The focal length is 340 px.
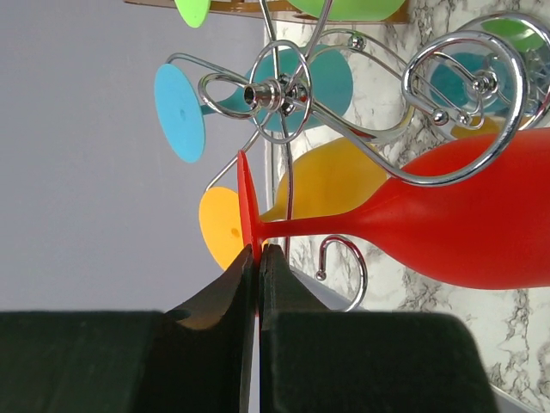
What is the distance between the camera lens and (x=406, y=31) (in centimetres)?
44.4

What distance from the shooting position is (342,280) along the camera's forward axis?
2.156ft

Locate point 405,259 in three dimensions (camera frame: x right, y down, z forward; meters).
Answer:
(0.059, 0.022, 0.156)

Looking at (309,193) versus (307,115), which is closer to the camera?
(307,115)

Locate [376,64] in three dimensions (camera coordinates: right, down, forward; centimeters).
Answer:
(14.4, -21.4, 48.9)

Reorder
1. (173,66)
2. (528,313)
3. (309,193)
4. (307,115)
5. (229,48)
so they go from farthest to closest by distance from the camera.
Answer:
(229,48)
(528,313)
(309,193)
(173,66)
(307,115)

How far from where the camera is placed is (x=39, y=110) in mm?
476

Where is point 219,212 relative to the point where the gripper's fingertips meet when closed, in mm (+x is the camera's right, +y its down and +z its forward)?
(-35, -18, 95)

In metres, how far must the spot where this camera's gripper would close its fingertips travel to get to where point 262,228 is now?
0.011

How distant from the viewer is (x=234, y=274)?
105 mm

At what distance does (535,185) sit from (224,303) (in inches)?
5.19

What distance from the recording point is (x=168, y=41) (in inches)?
22.08

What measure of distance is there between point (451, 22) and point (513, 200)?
363 millimetres

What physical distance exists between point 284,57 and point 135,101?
0.364 m

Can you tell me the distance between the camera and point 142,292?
2.148ft

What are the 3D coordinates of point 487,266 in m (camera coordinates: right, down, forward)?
(0.089, 0.024, 0.143)

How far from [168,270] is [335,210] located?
493 millimetres

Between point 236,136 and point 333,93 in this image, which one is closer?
point 333,93

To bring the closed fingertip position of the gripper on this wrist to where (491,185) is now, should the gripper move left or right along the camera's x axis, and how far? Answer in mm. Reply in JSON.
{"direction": "right", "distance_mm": 96}

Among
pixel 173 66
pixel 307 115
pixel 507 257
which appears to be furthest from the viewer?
pixel 173 66

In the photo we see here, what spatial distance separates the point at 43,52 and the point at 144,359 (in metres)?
0.581

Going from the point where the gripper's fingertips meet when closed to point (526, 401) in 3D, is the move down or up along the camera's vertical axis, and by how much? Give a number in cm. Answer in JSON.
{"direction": "down", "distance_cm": 23.2}

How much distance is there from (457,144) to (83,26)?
54.2 cm

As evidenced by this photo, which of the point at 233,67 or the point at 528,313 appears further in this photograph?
the point at 233,67

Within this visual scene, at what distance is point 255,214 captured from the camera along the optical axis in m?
0.145

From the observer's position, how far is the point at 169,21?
55.3 centimetres

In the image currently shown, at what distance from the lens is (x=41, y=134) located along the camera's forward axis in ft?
1.593
